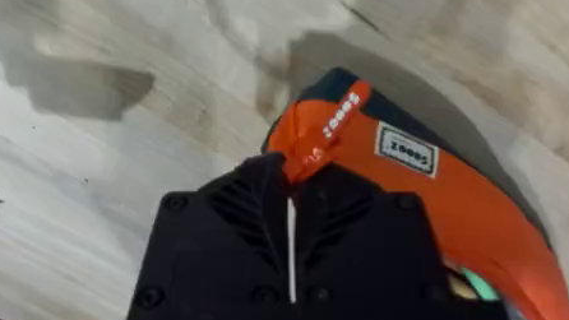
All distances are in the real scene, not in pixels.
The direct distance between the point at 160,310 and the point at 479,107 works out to 9 inches.
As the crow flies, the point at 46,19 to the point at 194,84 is 4 inches.
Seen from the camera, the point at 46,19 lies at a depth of 12 inches.
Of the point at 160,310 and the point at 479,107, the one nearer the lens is the point at 160,310.
